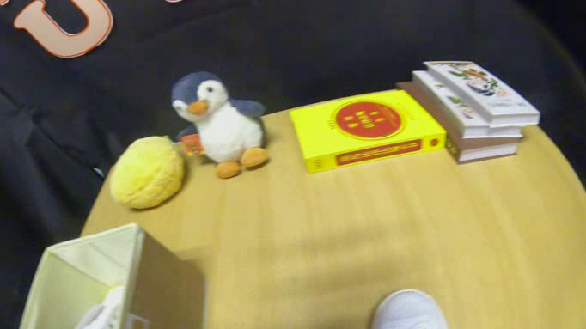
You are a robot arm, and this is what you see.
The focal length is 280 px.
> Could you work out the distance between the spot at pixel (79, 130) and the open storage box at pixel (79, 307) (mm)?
783mm.
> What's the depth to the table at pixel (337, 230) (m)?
0.384m.
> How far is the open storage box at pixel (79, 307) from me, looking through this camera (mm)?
266mm.
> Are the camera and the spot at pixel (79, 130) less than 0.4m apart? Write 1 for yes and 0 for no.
0
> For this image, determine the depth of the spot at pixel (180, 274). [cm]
28.7cm.
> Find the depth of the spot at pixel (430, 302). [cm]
24.7cm.
